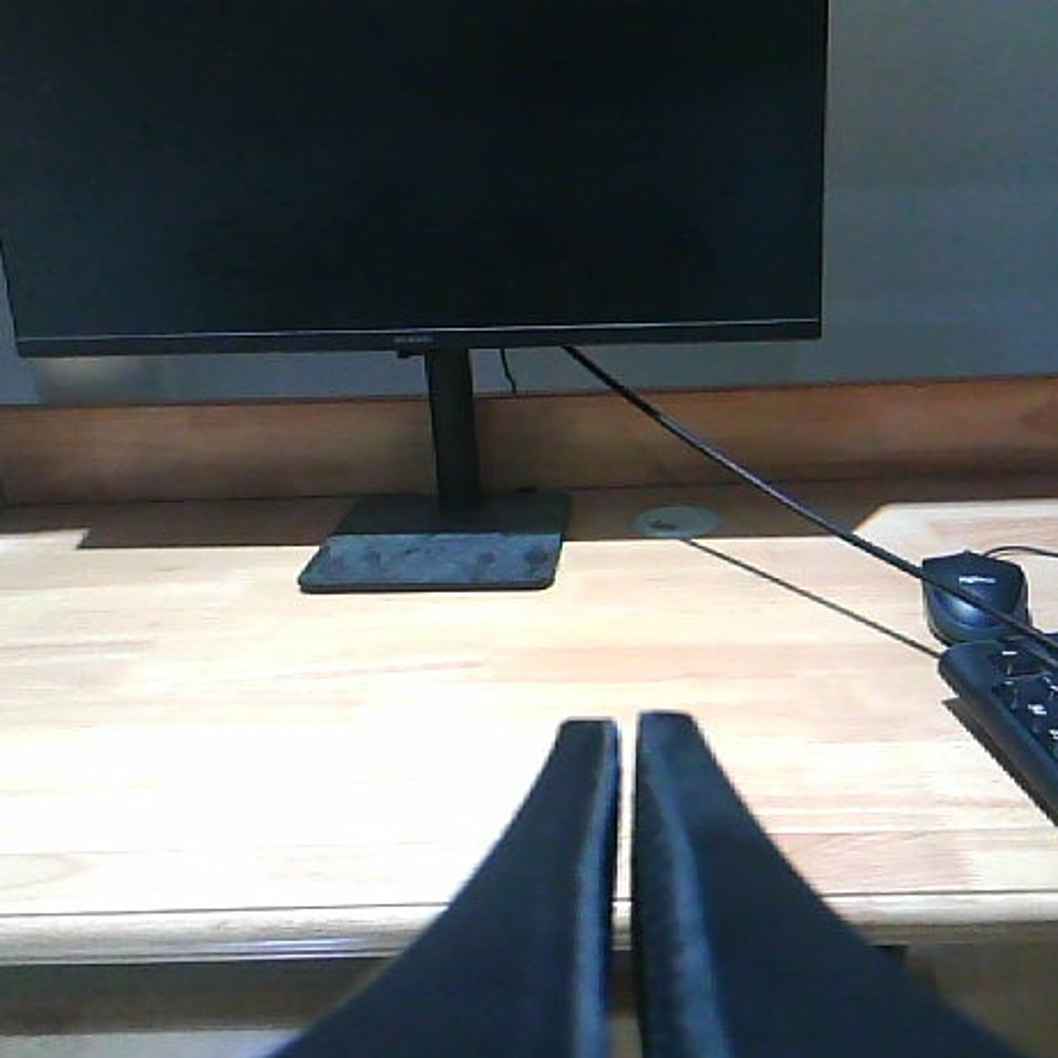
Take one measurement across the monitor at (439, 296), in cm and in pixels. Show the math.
Physical span ~ 52.9 cm
Edge pixels: (8, 296), (820, 296)
Apparent span = 820 - 8 = 812 px
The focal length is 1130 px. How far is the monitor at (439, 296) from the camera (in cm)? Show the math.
Depth = focal length * physical span / apparent span = 1130 * 52.9 / 812 = 73.6 cm
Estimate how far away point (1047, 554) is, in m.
0.795
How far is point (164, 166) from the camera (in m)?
0.720
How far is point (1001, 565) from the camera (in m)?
0.690
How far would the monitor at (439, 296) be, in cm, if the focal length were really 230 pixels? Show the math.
Depth = focal length * physical span / apparent span = 230 * 52.9 / 812 = 15.0 cm
